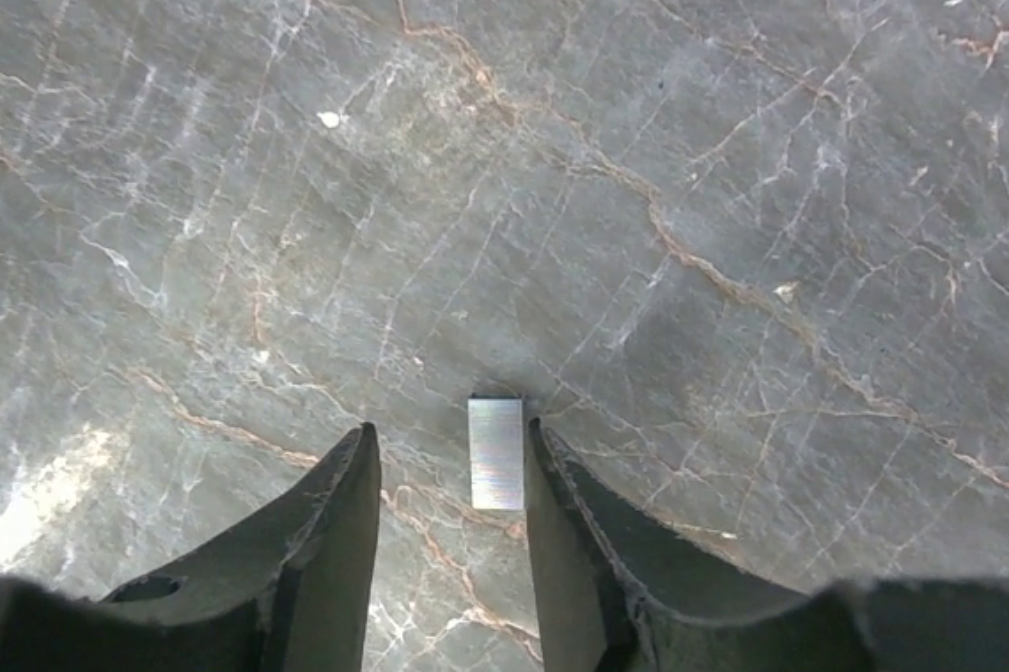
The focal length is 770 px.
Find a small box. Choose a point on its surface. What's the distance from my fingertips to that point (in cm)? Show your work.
Where the fingertips would meet: at (450, 443), depth: about 15.0 cm
Small box: at (497, 415), depth: about 17.7 cm
Forward = object depth - fingertip depth = 17.7 - 15.0 = 2.7 cm
Right of the fingertips: about 1.0 cm
Down from the fingertips: about -0.3 cm
Distance = sqrt(forward^2 + right^2 + down^2) = sqrt(2.7^2 + 1.0^2 + (-0.3)^2) = 2.9 cm
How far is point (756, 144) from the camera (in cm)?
15.6
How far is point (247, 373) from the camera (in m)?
0.188
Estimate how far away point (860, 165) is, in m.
0.153
